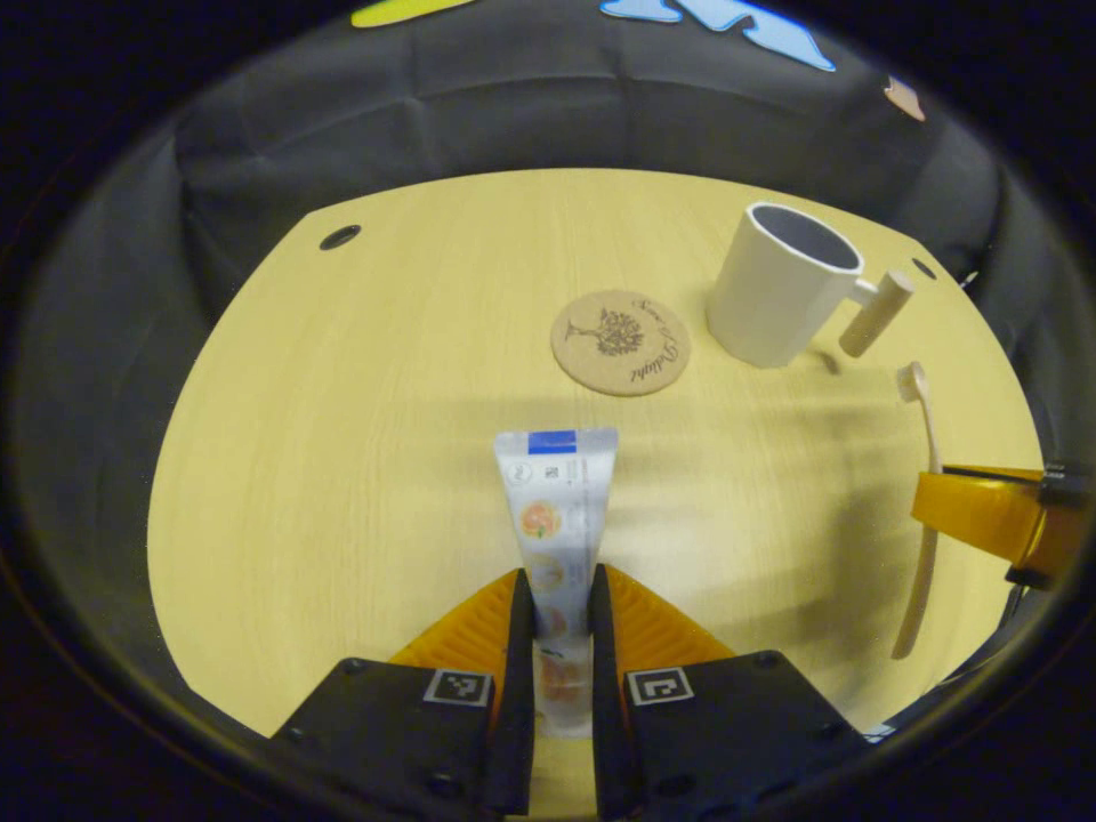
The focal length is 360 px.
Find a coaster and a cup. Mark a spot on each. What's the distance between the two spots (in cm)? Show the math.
Coaster: pixel (619, 335), depth ≈ 24.2 cm
Cup: pixel (791, 264), depth ≈ 15.1 cm
Offset in the image plane ≈ 9.1 cm
Depth offset = 24.2 - 15.1 = 9.1 cm
Straight-line distance = sqrt(offset in the image plane^2 + depth offset^2) = sqrt(9.1^2 + 9.1^2) = 12.9 cm
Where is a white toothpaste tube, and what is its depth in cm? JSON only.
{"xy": [557, 464], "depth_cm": 9.9}
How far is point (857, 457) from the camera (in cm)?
18.8
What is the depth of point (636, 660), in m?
0.074
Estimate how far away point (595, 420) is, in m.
0.214
